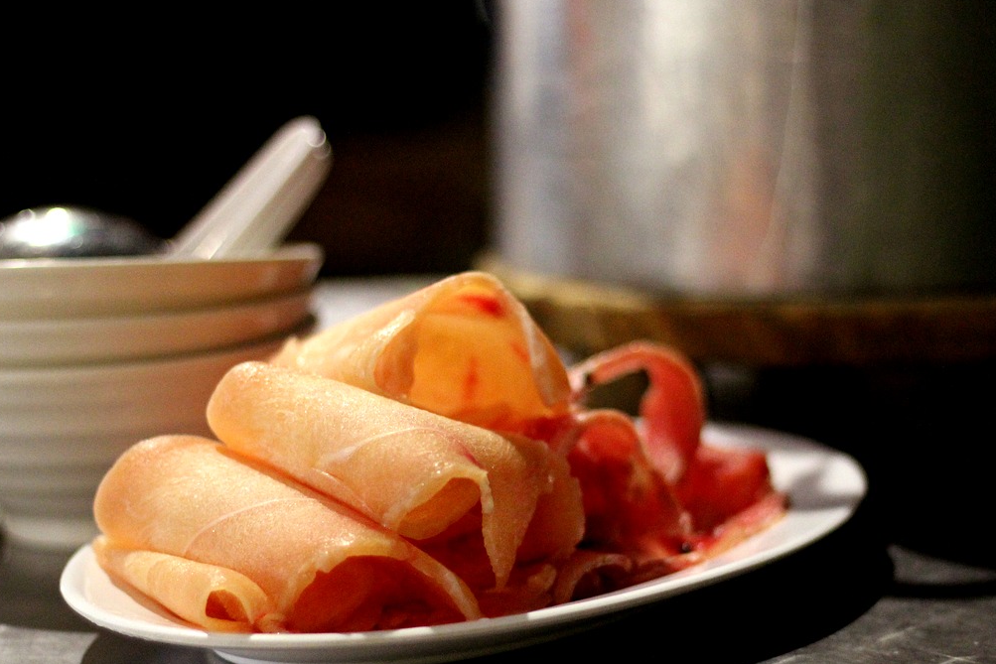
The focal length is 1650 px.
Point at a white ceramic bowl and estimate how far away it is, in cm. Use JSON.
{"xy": [82, 332], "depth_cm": 48.5}
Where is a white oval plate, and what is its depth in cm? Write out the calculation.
Position in the image: (397, 648)
Opposite edges: (85, 616), (861, 496)
Size in the image = √((861 − 85)² + (616 − 496)²) = 785 px
Real size ≈ 19.4 cm
Depth = focal length × real size ÷ size in the image = 1650 × 19.4 ÷ 785 = 40.8 cm
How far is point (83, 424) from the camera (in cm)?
49.3
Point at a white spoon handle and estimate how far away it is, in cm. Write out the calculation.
Position in the image: (260, 197)
Opposite edges: (189, 257), (325, 135)
Size in the image = √((325 − 189)² + (257 − 135)²) = 183 px
Real size ≈ 6.5 cm
Depth = focal length × real size ÷ size in the image = 1650 × 6.5 ÷ 183 = 58.6 cm
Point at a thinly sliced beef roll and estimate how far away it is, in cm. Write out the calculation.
Position in the image: (258, 542)
Opposite edges: (98, 496), (480, 614)
Size in the image = √((480 − 98)² + (614 − 496)²) = 400 px
Real size ≈ 9.8 cm
Depth = focal length × real size ÷ size in the image = 1650 × 9.8 ÷ 400 = 40.4 cm
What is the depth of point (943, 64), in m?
0.592
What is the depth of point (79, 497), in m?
0.516
